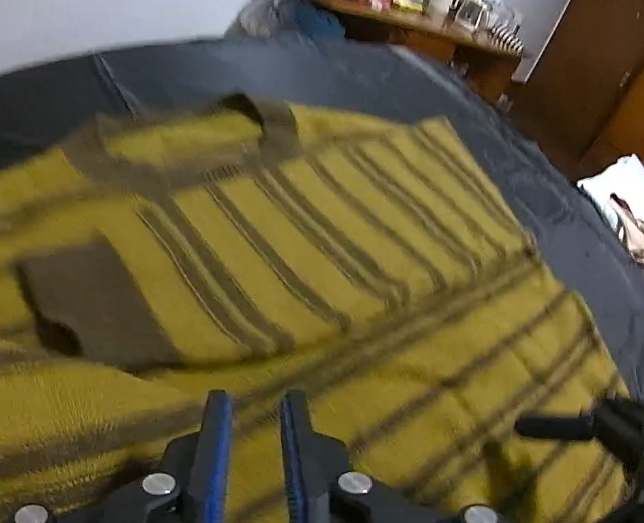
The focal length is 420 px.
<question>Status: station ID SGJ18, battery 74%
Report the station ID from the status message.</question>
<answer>The station ID is SGJ18.</answer>
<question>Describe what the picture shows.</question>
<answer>A mustard-yellow sweater with brown stripes lies partly folded on a dark surface in front of black and blue gripper jaws, with a wooden desk holding assorted items in the background.</answer>
<question>Is the sweater located at (330, 268) less than 40 centimetres from the camera?</question>
<answer>Yes</answer>
<question>How much further from the lens than the spot at pixel (86, 288) is the spot at pixel (155, 124)? (in cm)</question>
<answer>Just about 10.5 centimetres.</answer>
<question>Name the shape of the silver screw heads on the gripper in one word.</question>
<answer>Round</answer>
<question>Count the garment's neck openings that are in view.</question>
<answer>There is one neck opening in view.</answer>
